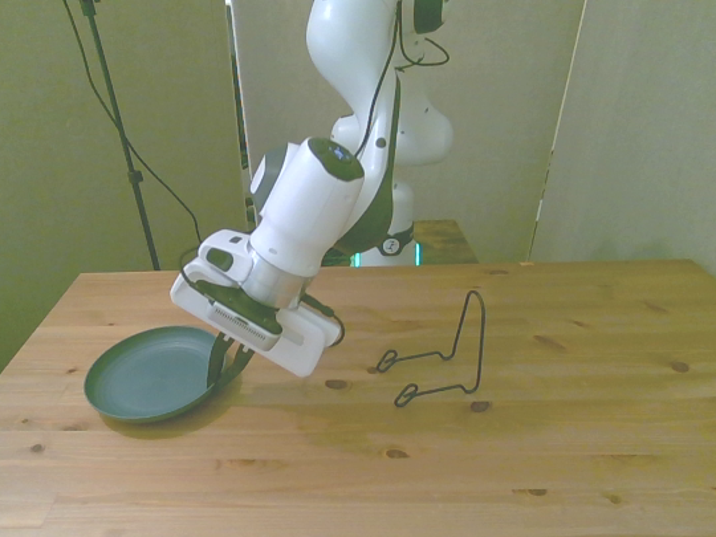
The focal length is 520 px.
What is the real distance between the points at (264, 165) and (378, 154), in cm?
16.2
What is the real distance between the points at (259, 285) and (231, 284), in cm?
4.3
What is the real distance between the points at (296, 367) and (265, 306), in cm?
8.8
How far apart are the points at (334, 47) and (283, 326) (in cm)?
35.6
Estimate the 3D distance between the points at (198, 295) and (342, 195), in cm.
21.5
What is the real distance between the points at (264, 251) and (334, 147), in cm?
13.1
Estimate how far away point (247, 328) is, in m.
0.622
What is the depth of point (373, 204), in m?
0.629
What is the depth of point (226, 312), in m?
0.620
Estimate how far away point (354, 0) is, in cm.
63.8
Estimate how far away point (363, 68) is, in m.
0.655
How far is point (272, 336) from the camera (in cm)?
61.9
